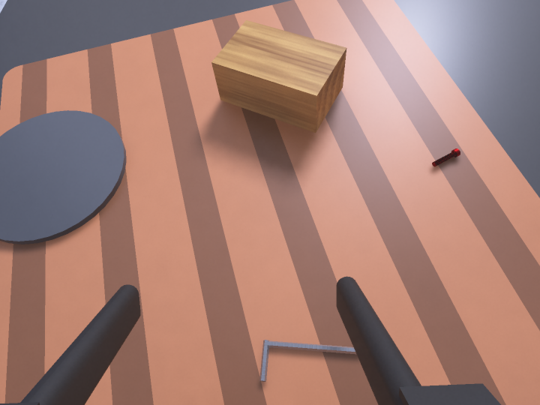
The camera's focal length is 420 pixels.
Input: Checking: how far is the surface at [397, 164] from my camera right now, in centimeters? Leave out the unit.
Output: 24.5
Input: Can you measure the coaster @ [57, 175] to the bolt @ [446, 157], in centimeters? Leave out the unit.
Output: 23.2
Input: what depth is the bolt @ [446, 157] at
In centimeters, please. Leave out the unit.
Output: 24.0
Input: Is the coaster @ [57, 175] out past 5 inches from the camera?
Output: yes
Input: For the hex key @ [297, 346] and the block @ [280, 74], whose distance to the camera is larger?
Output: block
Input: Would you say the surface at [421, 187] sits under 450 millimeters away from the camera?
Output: yes
